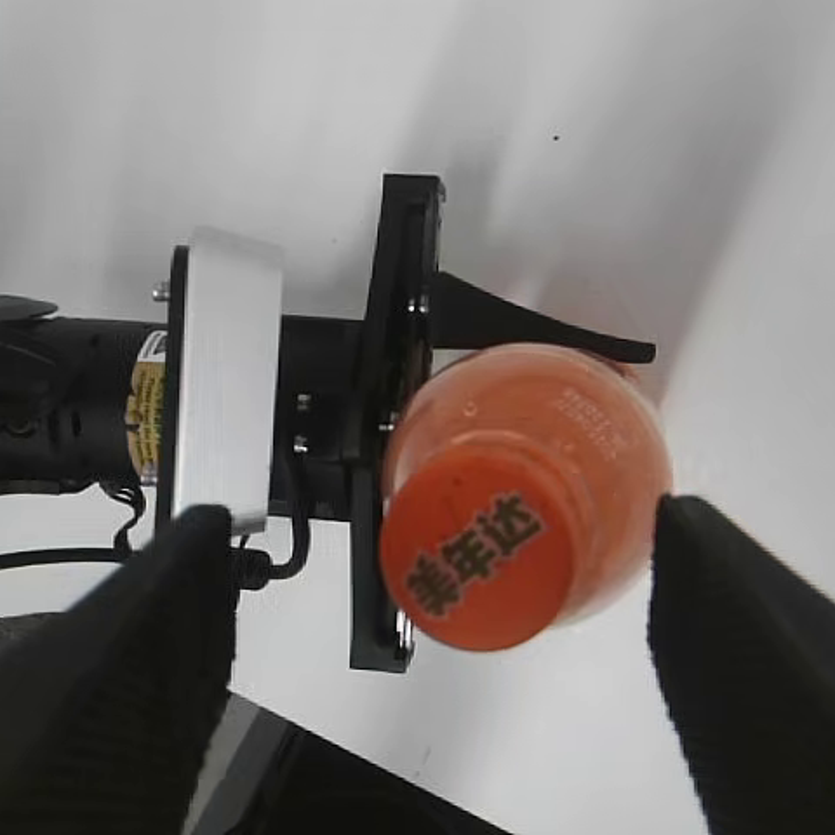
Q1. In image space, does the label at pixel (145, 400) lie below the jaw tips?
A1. no

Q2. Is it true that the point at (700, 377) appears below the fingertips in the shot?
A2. no

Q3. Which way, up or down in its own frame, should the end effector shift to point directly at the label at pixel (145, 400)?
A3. down

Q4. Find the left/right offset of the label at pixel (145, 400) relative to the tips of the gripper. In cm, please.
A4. 9.0 cm left

